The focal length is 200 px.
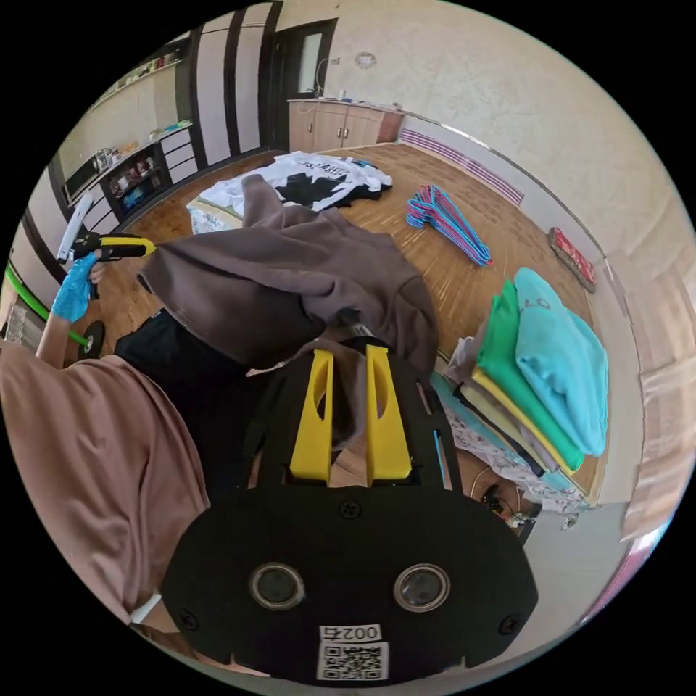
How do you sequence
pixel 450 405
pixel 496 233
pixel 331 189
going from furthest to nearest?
pixel 496 233
pixel 331 189
pixel 450 405

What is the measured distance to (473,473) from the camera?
0.938 m

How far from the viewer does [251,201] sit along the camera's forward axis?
0.566 metres

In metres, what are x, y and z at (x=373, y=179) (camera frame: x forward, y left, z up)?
(0.722, -0.103, 0.771)

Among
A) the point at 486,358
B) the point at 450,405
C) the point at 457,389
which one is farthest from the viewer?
the point at 450,405

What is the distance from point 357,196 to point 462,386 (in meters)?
0.825

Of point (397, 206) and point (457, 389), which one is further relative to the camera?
point (397, 206)

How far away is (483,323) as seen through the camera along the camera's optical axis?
15.79 inches

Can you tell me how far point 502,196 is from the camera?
1.362 m

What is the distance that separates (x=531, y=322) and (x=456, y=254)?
1.854 ft

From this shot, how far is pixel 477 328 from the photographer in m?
0.553

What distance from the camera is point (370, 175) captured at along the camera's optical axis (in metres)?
0.775

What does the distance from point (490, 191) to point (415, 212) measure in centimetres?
168.9

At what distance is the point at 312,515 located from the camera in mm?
42

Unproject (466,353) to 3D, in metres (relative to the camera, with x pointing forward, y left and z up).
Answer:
(0.464, -0.291, -0.007)

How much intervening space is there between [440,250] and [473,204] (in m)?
0.854

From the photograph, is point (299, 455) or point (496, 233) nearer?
point (299, 455)

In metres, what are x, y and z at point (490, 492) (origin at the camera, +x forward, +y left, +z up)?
(0.852, -0.829, -0.842)

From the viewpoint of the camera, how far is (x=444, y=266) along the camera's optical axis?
63.7 centimetres

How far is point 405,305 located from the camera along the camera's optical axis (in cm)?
48.3

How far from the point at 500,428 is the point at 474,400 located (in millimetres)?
104

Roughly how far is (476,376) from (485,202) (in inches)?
65.53

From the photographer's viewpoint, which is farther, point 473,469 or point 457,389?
point 473,469
